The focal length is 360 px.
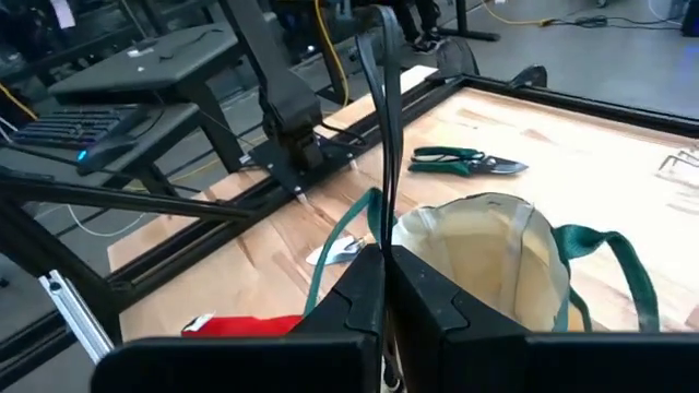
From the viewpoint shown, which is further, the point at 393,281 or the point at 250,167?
the point at 250,167

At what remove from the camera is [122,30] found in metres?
3.187

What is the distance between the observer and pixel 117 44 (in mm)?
3207

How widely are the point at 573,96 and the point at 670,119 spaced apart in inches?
5.41

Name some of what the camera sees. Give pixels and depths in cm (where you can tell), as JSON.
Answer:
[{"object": "shears", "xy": [454, 166], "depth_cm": 52.9}, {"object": "bag", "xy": [470, 262]}]

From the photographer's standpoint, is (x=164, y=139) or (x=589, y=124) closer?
(x=589, y=124)

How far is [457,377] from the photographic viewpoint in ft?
0.175

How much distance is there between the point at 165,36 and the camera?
1292 mm

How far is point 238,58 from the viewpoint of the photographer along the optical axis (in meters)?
1.034

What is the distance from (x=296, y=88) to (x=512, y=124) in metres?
0.360

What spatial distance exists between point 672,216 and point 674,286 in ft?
0.317

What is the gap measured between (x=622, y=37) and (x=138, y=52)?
10.206ft

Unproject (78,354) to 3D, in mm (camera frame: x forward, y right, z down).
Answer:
(472, -377, 213)

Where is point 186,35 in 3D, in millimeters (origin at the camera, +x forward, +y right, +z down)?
(1193, -581, -552)

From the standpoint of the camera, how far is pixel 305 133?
57.1cm

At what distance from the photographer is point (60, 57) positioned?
9.852 feet

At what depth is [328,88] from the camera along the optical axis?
3249mm
